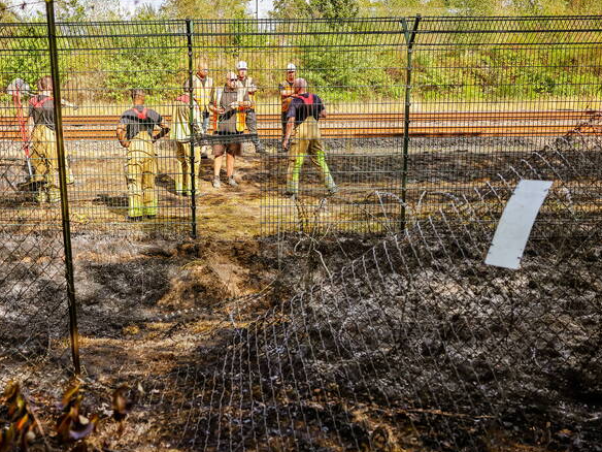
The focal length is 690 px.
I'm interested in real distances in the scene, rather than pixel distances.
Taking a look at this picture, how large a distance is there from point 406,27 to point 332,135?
283 cm

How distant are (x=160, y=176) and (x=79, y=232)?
3.66 metres

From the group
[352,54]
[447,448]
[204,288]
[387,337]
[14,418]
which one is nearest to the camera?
[14,418]

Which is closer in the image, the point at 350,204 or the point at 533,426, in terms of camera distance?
the point at 533,426

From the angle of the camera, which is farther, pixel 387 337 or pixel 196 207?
pixel 196 207

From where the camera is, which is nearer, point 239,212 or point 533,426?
point 533,426

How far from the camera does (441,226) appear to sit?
9518 mm

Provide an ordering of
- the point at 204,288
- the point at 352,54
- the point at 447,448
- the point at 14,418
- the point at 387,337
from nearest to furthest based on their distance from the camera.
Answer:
the point at 14,418 < the point at 447,448 < the point at 387,337 < the point at 204,288 < the point at 352,54

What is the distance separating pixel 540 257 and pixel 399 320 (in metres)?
1.96

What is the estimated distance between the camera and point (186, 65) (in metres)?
10.5

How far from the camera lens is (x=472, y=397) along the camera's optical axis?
16.5ft

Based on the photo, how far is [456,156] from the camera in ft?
47.2

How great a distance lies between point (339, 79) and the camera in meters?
9.46

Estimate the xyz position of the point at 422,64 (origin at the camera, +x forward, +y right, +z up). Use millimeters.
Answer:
(9050, 1535, 2069)

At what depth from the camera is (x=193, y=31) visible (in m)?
8.98

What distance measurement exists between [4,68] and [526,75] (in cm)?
693

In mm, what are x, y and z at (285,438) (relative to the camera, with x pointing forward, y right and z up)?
(4408, -106, -1325)

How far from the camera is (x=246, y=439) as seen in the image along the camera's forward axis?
4.39 meters

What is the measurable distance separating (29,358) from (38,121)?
16.6ft

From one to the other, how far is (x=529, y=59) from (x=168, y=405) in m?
6.56

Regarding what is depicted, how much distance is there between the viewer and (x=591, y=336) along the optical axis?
231 inches

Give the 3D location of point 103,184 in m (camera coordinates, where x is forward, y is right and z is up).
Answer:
(9.36, -2.73, 0.58)

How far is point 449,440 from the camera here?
4.49 m
